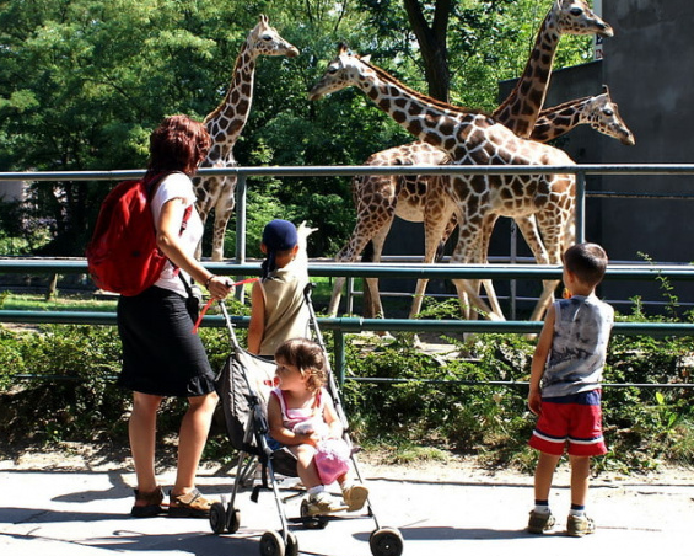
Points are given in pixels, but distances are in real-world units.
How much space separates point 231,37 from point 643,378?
23.4m

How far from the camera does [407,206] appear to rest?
11.2 meters

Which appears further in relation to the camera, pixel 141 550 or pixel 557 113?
pixel 557 113

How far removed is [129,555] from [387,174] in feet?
10.0

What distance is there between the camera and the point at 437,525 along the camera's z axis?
15.8 feet

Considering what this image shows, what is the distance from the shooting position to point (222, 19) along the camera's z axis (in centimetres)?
2961

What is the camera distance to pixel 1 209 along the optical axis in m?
33.5

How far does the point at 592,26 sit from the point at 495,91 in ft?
73.2

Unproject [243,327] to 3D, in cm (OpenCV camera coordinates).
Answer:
(-63, 30, 614)

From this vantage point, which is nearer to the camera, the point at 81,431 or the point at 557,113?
the point at 81,431

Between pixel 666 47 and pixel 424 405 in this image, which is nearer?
pixel 424 405

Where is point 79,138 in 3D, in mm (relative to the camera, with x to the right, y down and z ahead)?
(-8598, -4477, 32172)

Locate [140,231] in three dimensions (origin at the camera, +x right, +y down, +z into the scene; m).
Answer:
(-0.94, -0.21, 4.58)

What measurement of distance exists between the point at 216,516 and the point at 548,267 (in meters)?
2.85

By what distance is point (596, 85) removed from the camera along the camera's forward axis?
19.7 meters

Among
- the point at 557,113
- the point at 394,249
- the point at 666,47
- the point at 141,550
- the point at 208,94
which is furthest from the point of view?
the point at 208,94

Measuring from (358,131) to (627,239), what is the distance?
11075 mm

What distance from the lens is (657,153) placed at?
16855 mm

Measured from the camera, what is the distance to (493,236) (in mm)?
20437

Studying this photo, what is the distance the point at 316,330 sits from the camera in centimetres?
489

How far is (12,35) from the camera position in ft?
124

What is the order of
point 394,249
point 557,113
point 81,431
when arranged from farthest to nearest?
point 394,249
point 557,113
point 81,431

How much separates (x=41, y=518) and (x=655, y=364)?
12.4 feet
